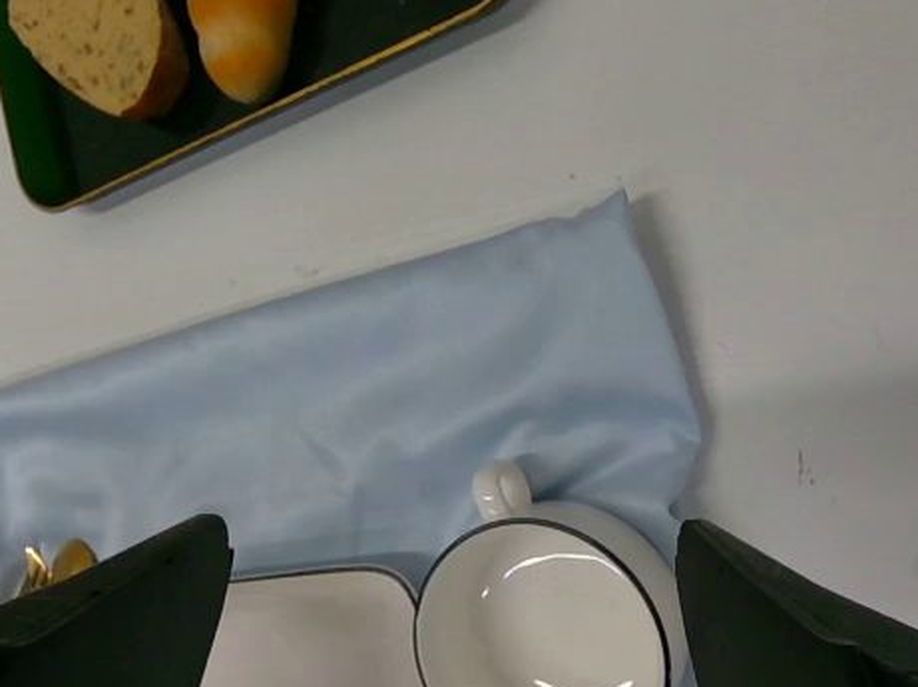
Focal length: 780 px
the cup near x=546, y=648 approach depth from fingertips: 6.9cm
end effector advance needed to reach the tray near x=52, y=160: 32.1cm
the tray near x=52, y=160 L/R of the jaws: left
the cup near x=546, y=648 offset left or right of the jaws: right 3.5cm
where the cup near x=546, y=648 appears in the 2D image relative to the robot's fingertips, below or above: below
